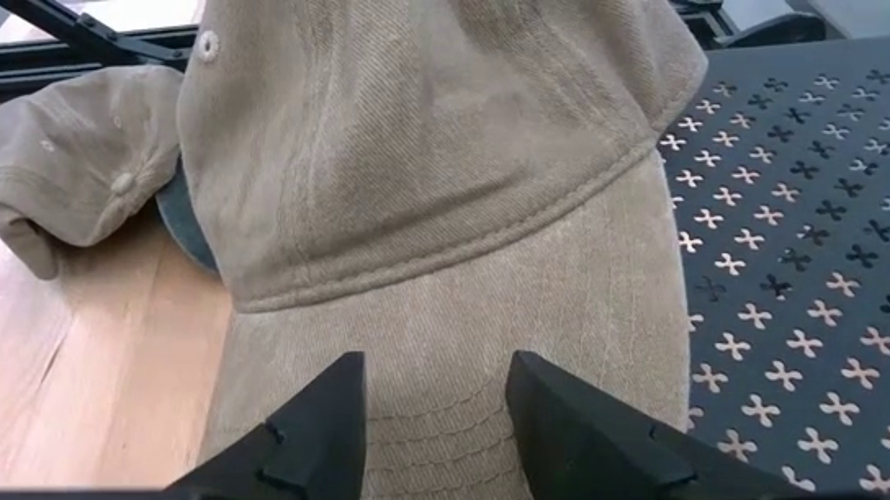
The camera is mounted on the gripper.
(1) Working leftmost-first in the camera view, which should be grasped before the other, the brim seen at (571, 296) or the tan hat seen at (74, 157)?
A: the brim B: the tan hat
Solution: B
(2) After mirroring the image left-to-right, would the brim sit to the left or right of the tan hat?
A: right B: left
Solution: B
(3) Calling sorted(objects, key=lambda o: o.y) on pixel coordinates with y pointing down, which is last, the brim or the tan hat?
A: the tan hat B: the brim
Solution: B
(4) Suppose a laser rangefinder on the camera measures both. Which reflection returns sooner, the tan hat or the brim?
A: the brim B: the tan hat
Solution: A
